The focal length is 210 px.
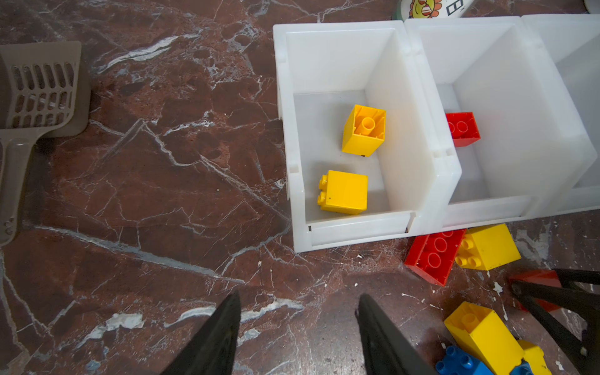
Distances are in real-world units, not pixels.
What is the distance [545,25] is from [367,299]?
310 mm

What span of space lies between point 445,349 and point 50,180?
1.386ft

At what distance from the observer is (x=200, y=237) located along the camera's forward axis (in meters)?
0.211

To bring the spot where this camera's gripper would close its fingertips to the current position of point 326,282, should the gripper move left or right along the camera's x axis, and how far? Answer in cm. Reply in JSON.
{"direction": "right", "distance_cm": 2.8}

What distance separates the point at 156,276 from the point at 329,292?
0.167 metres

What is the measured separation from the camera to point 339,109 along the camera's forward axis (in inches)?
9.97

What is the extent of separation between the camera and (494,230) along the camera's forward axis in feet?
0.659

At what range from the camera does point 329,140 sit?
0.243 metres

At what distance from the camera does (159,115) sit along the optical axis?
23.9cm

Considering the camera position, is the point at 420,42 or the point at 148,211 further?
the point at 148,211

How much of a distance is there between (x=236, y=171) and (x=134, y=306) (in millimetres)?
149

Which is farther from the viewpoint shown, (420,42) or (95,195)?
(95,195)

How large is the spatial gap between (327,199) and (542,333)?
0.834 feet

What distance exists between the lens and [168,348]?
18.6 cm

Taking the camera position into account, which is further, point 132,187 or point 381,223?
point 132,187

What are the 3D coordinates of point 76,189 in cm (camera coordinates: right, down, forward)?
(-22.5, 0.3, 21.3)

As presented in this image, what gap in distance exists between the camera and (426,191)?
0.557 ft

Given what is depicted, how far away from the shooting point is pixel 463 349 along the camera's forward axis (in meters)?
0.198

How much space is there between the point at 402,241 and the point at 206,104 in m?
0.262

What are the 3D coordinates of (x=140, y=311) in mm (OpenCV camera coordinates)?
(-144, 107, 191)

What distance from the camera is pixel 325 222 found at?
17.9cm

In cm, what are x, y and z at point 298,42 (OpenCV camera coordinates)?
(0.1, -12.2, 19.1)

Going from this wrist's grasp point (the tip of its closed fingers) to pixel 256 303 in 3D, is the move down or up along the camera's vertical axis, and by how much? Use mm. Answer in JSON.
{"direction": "down", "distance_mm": 54}

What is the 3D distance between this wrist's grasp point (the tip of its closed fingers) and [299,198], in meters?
0.071

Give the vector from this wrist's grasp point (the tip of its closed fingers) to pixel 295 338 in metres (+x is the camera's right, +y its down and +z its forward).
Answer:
(-0.003, 0.082, 0.100)
